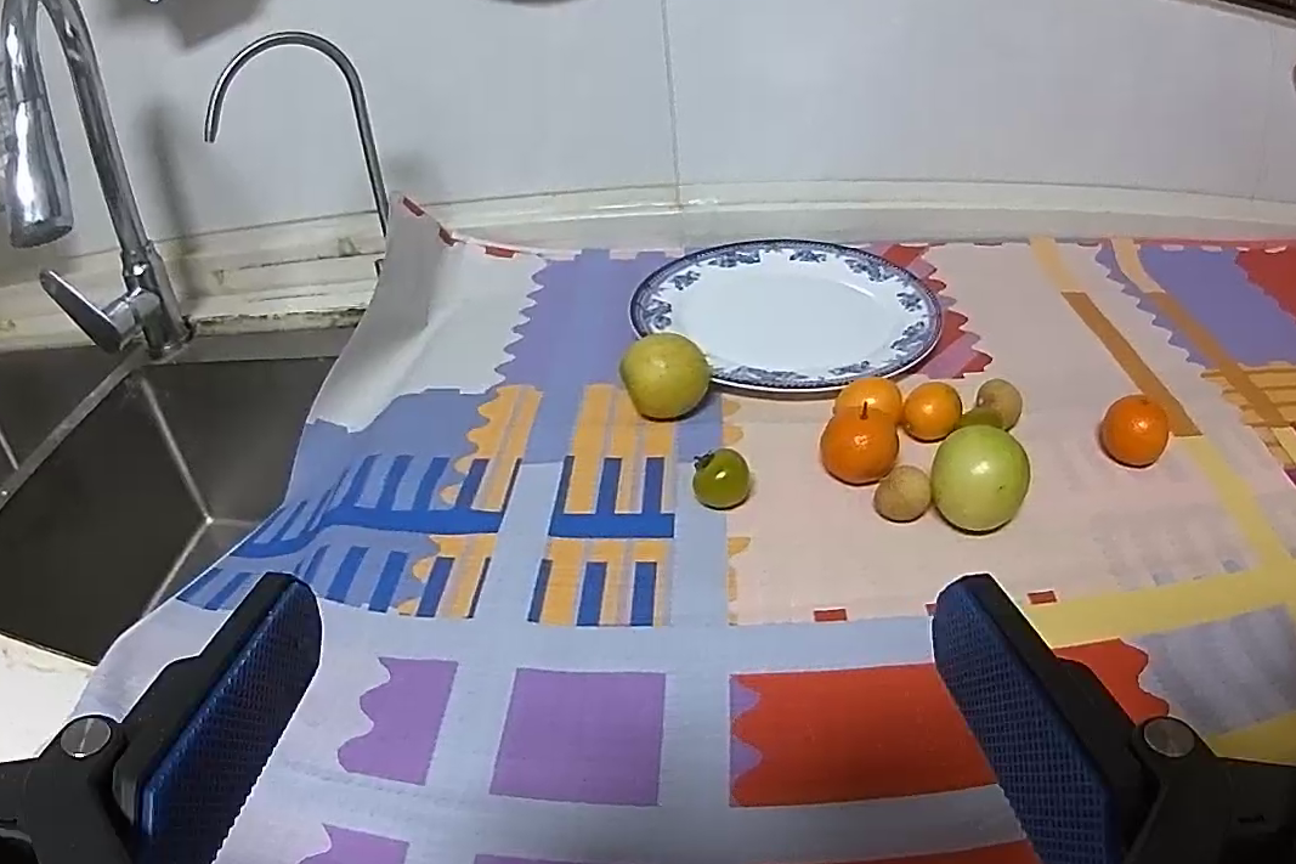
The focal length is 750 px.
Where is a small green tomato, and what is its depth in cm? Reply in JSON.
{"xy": [723, 476], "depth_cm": 35.7}
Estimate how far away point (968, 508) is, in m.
0.314
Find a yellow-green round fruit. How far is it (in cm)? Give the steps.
Pixel: (665, 376)
Edge pixels: (648, 335), (686, 415)
Span in pixels = √((686 − 648)² + (415 − 335)²) = 89 px
Real span ≈ 5.0 cm
Depth = focal length × real span / span in pixels = 750 × 5.0 / 89 = 42.1 cm
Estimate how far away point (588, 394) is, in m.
0.463
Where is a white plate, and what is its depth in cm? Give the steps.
Pixel: (786, 321)
Edge pixels: (630, 318), (940, 318)
Span in pixels = 940 − 630 = 310 px
Real span ≈ 21.6 cm
Depth = focal length × real span / span in pixels = 750 × 21.6 / 310 = 52.3 cm
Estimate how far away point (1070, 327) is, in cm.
47.9
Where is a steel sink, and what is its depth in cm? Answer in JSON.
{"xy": [28, 476], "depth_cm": 46.5}
